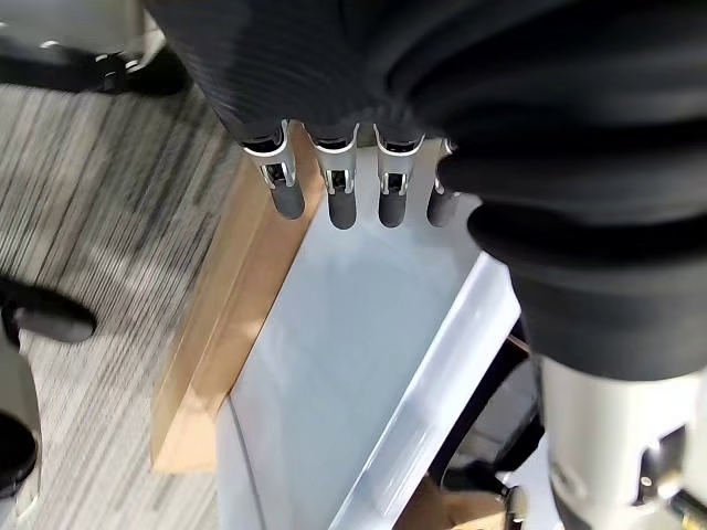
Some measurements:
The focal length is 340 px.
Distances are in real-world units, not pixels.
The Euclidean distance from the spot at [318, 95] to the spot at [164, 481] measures 881 millimeters.
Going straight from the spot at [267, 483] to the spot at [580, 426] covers 298 millimeters.
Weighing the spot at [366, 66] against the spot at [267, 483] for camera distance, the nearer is the spot at [366, 66].
